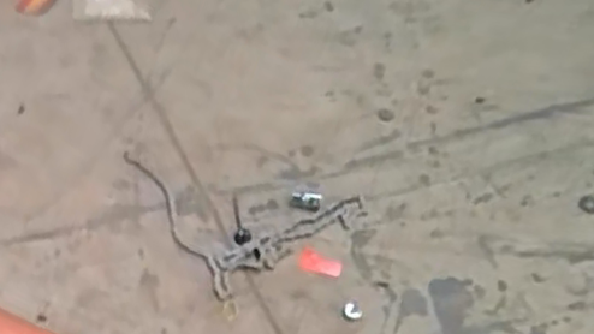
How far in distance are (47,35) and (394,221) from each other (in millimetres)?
565

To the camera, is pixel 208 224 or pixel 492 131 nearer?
pixel 208 224

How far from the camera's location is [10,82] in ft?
3.708

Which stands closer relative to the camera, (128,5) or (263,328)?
(263,328)

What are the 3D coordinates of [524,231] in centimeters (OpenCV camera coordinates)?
(27.5, 7.9, 102.9)

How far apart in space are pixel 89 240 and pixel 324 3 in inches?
18.93

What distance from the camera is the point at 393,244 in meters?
1.014

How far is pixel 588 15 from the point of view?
123.3 centimetres

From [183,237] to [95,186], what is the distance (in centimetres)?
13.9

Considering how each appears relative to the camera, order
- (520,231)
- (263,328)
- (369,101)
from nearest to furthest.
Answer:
(263,328)
(520,231)
(369,101)

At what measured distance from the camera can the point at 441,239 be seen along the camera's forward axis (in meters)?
1.020

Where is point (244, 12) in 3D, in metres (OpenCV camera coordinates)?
(-0.080, -0.230, 1.263)

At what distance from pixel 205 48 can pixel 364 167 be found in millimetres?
336

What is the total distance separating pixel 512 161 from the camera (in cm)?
110.3

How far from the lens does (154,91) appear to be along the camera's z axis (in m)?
1.121

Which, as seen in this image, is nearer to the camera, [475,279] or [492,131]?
[475,279]

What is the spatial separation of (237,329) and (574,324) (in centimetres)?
38.5

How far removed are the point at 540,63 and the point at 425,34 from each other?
16.2cm

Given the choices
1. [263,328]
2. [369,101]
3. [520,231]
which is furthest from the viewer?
[369,101]

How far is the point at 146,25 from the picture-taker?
120.5cm

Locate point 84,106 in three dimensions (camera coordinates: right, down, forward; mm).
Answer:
(-290, -83, 1124)

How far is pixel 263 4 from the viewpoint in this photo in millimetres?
1228

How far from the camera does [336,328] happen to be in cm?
94.2
